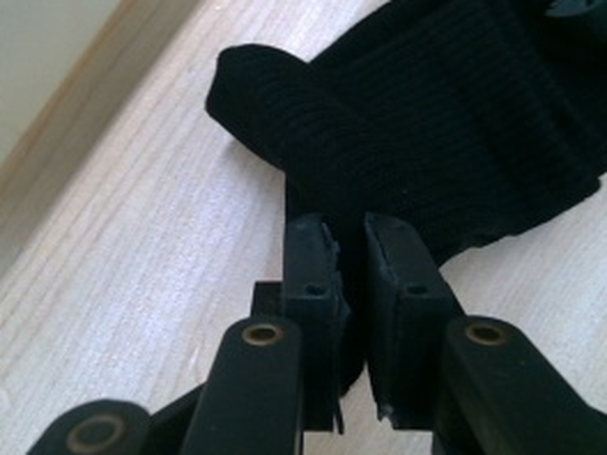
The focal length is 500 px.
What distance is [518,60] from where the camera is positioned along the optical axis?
0.477 feet

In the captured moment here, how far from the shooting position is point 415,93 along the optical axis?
143 mm

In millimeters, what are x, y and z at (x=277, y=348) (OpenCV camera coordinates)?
(-4, 16, 66)

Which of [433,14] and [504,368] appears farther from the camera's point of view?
[433,14]

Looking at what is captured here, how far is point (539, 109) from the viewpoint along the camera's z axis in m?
0.145

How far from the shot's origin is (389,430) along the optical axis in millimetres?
159

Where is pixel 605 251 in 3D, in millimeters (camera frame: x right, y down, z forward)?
(102, 8, 169)

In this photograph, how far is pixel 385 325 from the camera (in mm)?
80

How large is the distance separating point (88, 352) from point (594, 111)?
178 mm

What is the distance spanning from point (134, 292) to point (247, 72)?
9.2cm

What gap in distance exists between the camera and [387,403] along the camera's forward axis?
0.259 feet

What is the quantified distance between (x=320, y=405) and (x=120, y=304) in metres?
0.103

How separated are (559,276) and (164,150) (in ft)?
0.456

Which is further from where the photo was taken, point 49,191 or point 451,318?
point 49,191

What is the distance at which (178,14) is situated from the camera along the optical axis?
0.567ft

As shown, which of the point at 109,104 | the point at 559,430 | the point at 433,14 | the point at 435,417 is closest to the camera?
the point at 559,430

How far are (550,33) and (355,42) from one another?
61 millimetres

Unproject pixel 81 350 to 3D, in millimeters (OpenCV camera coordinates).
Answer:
(-71, 40, 158)

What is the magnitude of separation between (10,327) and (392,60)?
0.478ft

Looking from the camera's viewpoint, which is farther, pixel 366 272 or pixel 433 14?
pixel 433 14

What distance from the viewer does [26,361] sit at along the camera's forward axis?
0.515 feet

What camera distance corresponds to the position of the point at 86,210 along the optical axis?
163 mm

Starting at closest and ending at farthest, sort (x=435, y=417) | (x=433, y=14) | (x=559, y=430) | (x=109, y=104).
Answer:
(x=559, y=430), (x=435, y=417), (x=433, y=14), (x=109, y=104)
